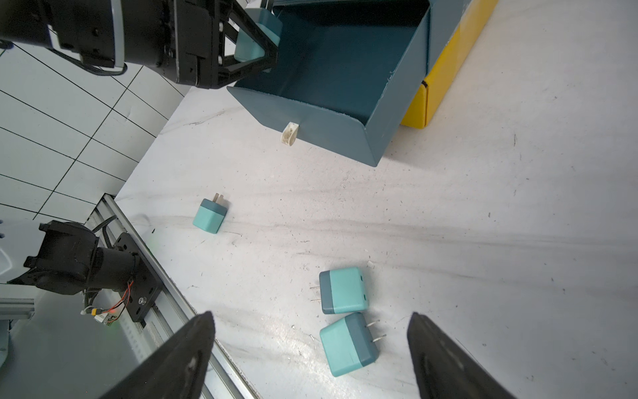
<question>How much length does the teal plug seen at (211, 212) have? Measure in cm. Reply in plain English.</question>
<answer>Approximately 6.5 centimeters.</answer>
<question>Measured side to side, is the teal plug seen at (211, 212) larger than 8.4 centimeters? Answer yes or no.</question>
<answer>No.</answer>
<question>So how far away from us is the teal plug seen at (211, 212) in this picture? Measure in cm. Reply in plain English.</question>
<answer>Around 36.4 centimeters.</answer>
